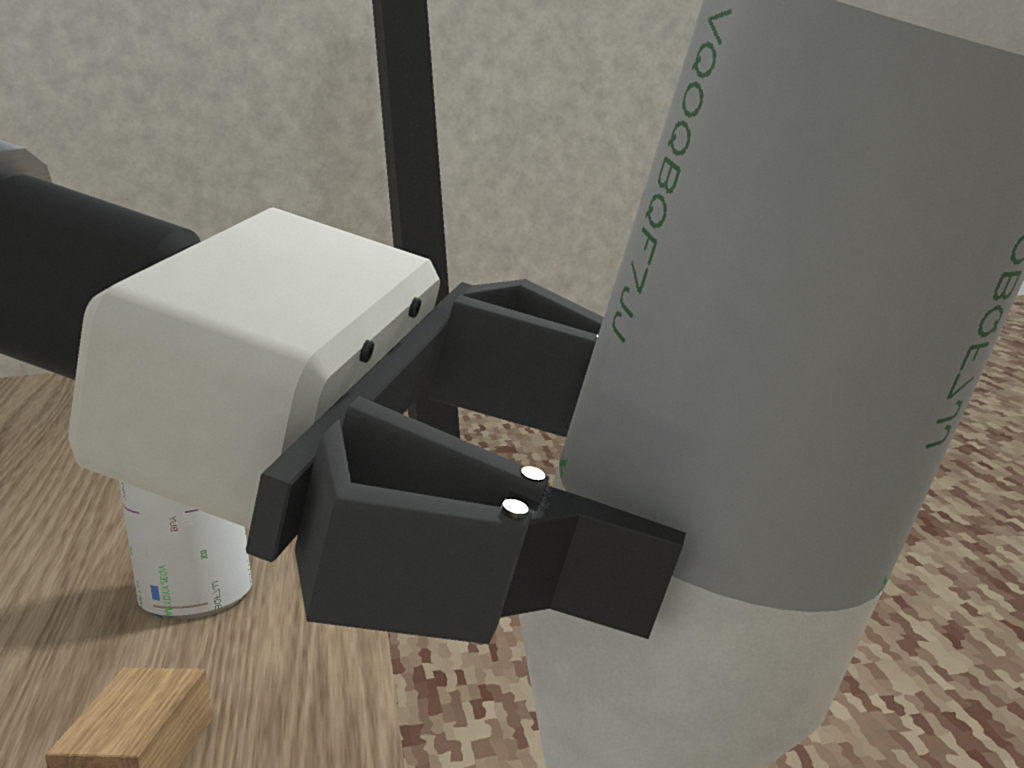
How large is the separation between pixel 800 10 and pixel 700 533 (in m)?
0.097

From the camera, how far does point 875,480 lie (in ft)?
0.759

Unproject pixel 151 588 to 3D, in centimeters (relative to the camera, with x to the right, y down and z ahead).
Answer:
(-26.8, 15.2, 91.2)

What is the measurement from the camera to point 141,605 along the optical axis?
92.8cm

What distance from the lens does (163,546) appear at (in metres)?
0.897

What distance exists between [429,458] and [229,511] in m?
0.045

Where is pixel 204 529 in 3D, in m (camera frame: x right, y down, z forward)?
(-0.226, 0.107, 0.901)

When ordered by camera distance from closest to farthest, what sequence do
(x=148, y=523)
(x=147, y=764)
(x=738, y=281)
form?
(x=738, y=281) < (x=147, y=764) < (x=148, y=523)

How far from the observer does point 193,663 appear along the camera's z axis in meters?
0.850

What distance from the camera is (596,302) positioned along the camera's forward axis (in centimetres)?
512.5

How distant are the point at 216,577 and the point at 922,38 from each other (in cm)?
79.7

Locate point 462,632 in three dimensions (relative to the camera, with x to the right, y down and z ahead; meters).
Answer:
(-0.009, 0.045, 0.224)

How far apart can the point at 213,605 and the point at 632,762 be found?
704 mm

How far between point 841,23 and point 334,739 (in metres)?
0.629

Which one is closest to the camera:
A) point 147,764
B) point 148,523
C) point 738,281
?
point 738,281

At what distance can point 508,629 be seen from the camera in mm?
2768

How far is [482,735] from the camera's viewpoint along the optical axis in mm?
2347

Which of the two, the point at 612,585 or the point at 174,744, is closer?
the point at 612,585

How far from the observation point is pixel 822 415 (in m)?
0.223

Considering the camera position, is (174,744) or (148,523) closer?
(174,744)

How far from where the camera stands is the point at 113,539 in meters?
1.085

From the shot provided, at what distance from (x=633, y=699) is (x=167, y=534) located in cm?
70.1

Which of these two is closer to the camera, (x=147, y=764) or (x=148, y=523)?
(x=147, y=764)
